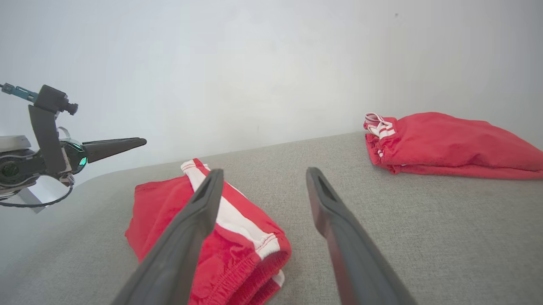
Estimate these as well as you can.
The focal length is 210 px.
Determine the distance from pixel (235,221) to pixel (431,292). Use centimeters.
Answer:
about 18.5 cm
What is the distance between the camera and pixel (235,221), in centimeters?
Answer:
about 22.1 cm
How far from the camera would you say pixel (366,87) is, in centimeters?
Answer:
about 54.5 cm
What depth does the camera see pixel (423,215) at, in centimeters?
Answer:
about 22.6 cm
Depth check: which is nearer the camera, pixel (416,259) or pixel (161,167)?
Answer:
pixel (416,259)
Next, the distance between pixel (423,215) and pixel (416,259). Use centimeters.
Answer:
about 5.7 cm
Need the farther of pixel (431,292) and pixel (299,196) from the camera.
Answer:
pixel (299,196)
